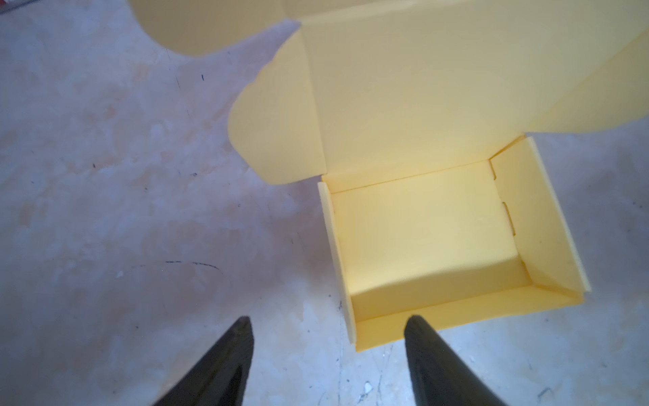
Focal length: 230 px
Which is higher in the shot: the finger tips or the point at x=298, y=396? In the shot, the finger tips appear higher than the point at x=298, y=396.
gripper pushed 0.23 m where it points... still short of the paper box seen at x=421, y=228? No.
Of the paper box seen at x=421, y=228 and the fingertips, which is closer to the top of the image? The paper box seen at x=421, y=228 is closer to the top edge than the fingertips.
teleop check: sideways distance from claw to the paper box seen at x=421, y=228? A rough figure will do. 0.08 m to the right, roughly.
